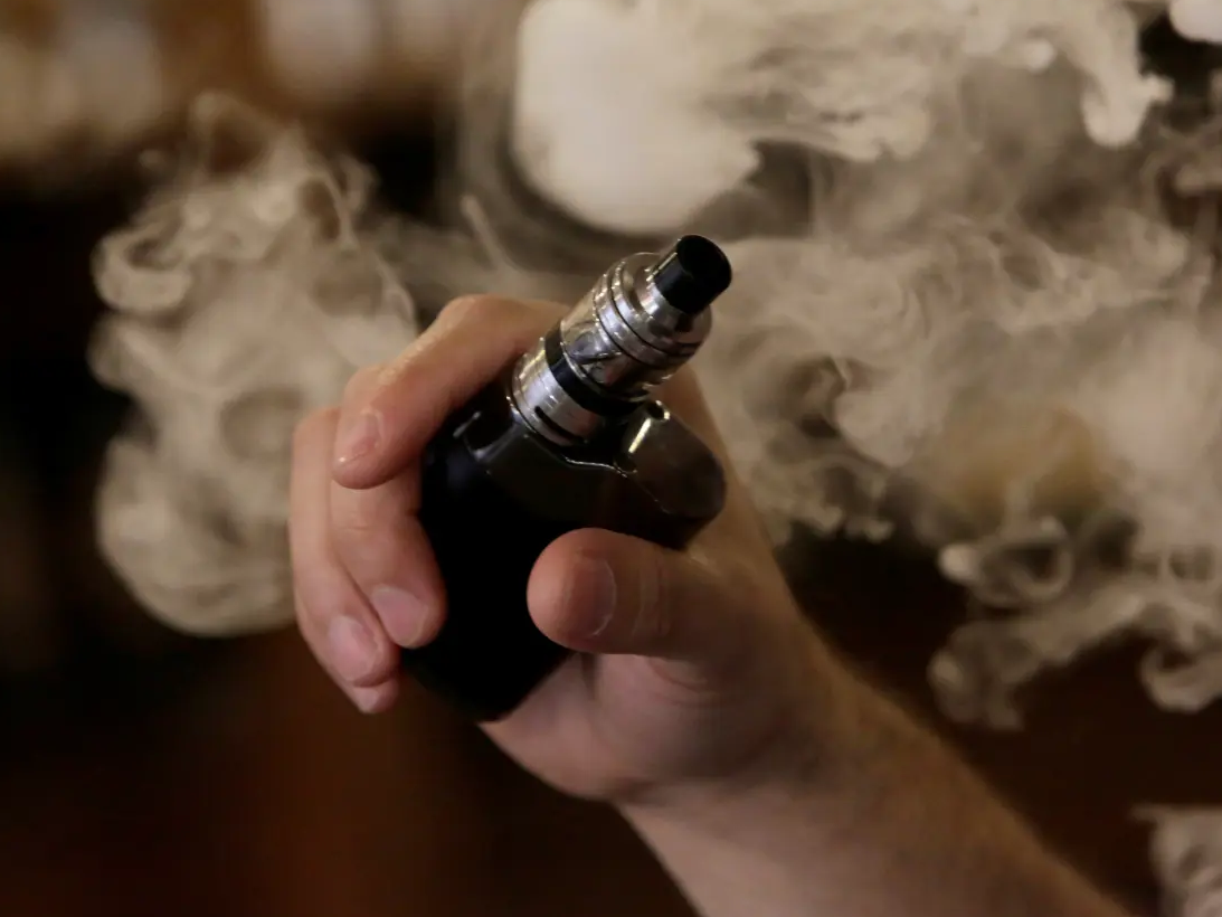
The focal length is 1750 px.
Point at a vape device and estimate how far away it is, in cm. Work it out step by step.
Pixel: (567, 466)
Opposite edges: (436, 691), (701, 239)
Span in pixels = sqrt((701 - 436)**2 + (691 - 239)**2) = 524 px
Physical span ~ 11.8 cm
Depth = focal length * physical span / span in pixels = 1750 * 11.8 / 524 = 39.4 cm
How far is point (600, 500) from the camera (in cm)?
39.2
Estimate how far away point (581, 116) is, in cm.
51.6
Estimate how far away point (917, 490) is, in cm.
49.5
